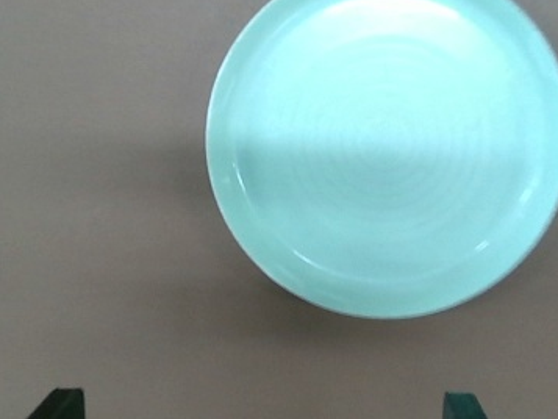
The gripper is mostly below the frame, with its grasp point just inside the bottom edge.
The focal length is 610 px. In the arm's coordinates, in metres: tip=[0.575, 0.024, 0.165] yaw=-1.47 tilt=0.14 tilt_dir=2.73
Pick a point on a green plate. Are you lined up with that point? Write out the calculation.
Green plate: at (389, 133)
Spot straight below the gripper: (305, 225)
Gap right in the picture ≈ 0.045 m
Gap up in the picture ≈ 0.050 m
Picture right, in the arm's axes = (cos(yaw), sin(yaw)) = (cos(-1.47), sin(-1.47)) = (0.101, -0.995)
Picture up, in the arm's axes = (-sin(yaw), cos(yaw)) = (0.995, 0.101)
Move = gap right × picture right + gap up × picture up = 0.045 × (0.101, -0.995) + 0.050 × (0.995, 0.101) = (0.054, -0.040) m
Goal = tip + move = (0.575, 0.024) + (0.054, -0.040) = (0.629, -0.016) m
Length of the move = √(0.054² + (-0.040)²) = 0.067 m
Lined up (within 0.02 m)? 0.067 ≥ 0.02, so no
